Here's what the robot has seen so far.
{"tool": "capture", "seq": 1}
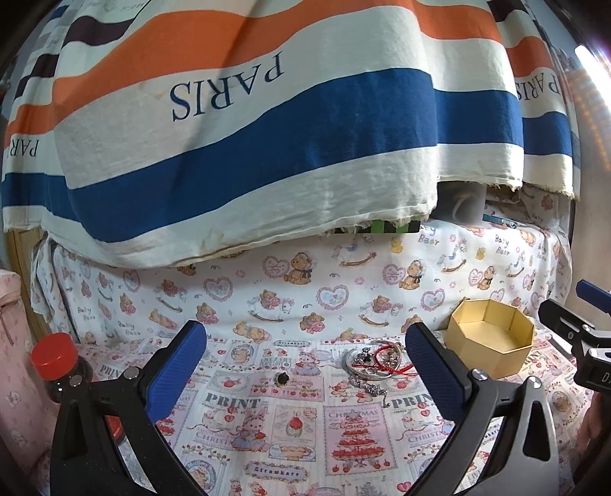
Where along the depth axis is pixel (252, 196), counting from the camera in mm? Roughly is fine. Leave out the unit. 171
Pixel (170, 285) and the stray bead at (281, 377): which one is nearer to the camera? stray bead at (281, 377)
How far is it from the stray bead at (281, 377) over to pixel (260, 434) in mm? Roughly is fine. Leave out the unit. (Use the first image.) 71
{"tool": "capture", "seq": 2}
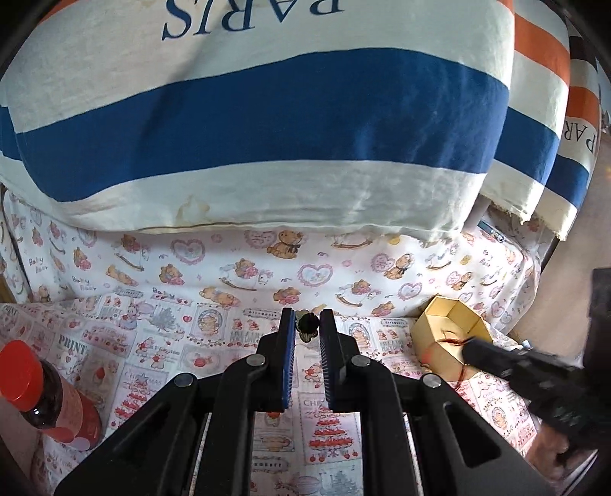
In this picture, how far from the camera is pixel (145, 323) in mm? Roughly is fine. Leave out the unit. 206
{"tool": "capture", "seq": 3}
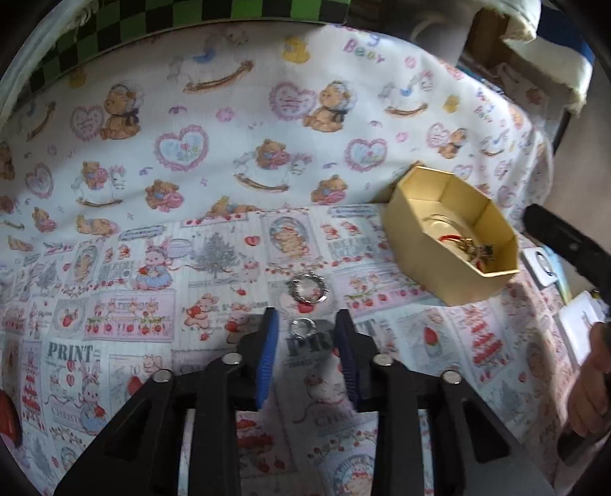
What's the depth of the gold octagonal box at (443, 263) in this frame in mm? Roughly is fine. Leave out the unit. 132
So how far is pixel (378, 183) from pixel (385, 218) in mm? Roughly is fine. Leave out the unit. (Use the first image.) 25
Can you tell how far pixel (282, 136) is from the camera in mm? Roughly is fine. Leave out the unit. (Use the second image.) 109
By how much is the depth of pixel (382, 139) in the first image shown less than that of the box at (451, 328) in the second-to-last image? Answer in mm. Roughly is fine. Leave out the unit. 161
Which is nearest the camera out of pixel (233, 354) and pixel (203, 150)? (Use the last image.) pixel (233, 354)
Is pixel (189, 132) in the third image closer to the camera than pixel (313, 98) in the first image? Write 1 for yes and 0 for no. 1
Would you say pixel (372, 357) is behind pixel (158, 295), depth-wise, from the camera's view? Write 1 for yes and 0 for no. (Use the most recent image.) 0
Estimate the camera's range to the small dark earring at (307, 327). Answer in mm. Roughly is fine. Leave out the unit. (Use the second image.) 124
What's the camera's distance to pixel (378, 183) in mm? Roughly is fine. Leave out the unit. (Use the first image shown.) 148
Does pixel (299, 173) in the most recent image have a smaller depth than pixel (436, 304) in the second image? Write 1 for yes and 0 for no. 1
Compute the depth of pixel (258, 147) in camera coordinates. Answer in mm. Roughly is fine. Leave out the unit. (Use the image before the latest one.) 115
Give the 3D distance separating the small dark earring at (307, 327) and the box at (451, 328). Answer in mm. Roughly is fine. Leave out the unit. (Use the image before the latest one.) 295
